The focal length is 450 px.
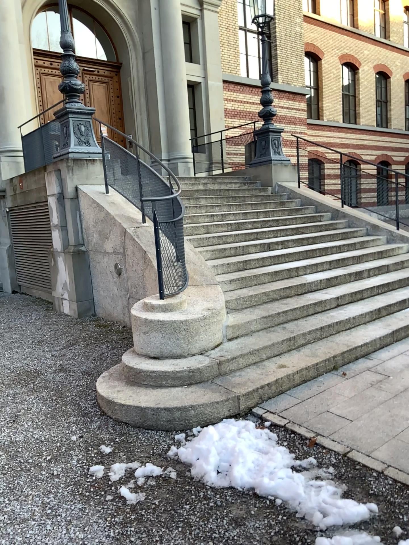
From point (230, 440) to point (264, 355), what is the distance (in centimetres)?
119

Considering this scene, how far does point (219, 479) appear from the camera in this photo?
8.41 ft

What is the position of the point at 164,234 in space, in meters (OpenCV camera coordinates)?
(-0.38, -0.31, 4.32)

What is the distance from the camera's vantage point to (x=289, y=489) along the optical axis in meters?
2.45

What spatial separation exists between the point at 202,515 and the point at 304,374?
71.8 inches

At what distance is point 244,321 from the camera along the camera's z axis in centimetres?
436

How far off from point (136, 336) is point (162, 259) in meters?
1.00

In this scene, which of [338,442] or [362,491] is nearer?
[362,491]

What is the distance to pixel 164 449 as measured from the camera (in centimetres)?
292

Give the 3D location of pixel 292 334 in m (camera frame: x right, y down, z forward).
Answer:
(0.85, 0.65, 4.34)

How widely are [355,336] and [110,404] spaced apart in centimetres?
253

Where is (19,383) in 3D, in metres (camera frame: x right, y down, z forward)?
(-1.65, 1.05, 4.04)

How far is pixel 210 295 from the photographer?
13.9 ft

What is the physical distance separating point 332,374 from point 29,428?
2.49m

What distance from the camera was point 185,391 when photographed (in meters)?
3.37

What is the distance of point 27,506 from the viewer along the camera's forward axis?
7.99 ft

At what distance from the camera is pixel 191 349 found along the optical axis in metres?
3.78

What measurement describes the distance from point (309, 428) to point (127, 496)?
51.4 inches

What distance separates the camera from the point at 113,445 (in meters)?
3.01
